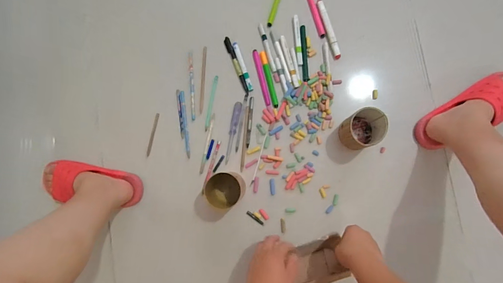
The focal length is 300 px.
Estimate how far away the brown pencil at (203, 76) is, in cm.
74.1
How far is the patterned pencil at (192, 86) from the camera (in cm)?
74.2
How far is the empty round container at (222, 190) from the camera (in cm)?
65.6
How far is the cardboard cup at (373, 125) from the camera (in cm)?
65.7
